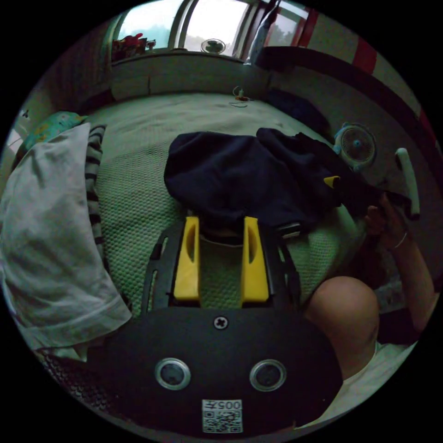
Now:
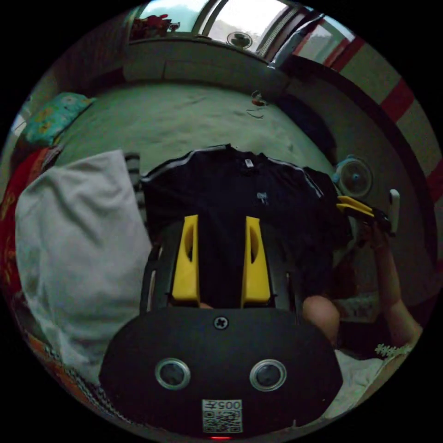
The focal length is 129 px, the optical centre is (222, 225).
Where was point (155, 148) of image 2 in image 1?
[130, 133]
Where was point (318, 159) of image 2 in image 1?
[314, 137]
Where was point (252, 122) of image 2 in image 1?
[234, 109]
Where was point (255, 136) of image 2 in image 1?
[237, 116]
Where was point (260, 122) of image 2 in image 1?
[244, 110]
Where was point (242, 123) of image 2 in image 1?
[223, 110]
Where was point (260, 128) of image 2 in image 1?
[244, 113]
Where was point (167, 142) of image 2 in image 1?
[142, 127]
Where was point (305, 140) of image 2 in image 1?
[296, 123]
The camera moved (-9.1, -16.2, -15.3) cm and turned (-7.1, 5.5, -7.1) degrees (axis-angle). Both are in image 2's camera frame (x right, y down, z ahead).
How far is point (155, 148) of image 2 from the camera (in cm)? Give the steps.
Same point in image 1: (130, 133)
Lens distortion: too large to triangulate
Depth by eye ≈ 44.7 cm
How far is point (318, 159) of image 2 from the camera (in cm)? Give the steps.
Same point in image 1: (314, 137)
Lens distortion: too large to triangulate
Depth by eye ≈ 99.5 cm
